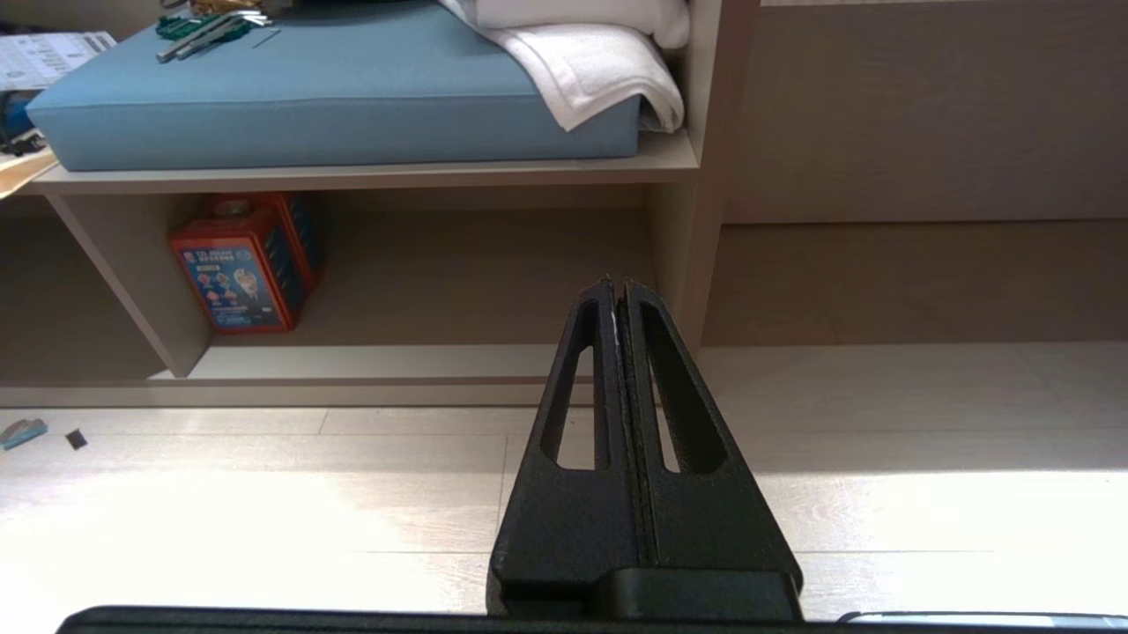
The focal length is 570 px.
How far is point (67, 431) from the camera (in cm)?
93.1
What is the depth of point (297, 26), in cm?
79.1
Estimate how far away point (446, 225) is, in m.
1.22
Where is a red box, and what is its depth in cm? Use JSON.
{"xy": [233, 247], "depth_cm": 88.0}
